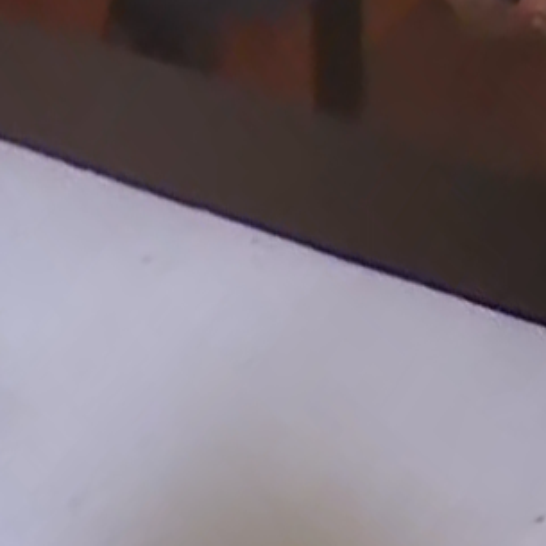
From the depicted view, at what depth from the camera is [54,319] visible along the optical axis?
0.431m

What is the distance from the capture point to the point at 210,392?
1.323 ft

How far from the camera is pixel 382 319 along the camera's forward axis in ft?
1.380

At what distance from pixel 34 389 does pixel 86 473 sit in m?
0.040

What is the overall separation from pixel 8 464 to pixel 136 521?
4.6cm

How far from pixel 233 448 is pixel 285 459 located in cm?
1.6

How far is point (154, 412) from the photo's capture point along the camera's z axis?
400 mm

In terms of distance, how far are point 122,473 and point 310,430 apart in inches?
2.21

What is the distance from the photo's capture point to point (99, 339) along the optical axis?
0.425 m

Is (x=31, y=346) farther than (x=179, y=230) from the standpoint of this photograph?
No

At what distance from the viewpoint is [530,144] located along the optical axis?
1.325 meters

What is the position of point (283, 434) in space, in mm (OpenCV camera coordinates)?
(3, 48, 387)

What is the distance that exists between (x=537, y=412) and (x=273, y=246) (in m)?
0.112

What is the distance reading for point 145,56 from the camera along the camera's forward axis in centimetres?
67.2

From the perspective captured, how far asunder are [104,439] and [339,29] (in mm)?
1060

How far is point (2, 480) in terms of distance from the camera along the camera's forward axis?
15.08 inches

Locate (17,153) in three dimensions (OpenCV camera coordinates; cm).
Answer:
(-9.4, -4.4, 50.3)

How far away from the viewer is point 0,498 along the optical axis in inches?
14.87

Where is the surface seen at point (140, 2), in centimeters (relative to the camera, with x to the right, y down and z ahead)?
(-6.3, -13.0, 66.1)

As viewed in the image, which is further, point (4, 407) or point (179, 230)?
point (179, 230)
